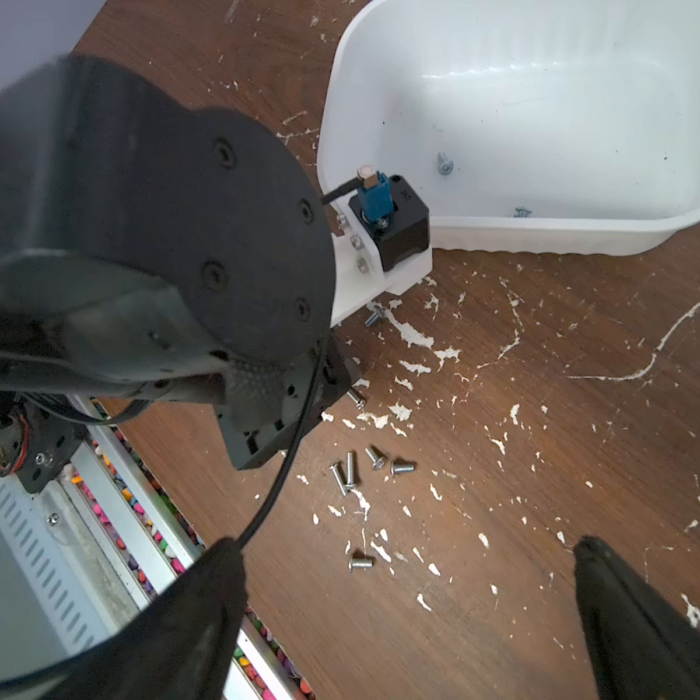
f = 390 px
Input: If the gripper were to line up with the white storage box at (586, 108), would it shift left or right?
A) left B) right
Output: B
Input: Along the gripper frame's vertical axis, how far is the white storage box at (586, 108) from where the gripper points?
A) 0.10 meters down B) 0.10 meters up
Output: B
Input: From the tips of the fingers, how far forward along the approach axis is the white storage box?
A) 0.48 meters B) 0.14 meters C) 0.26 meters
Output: C
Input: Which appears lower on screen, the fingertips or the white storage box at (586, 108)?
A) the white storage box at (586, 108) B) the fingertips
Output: B
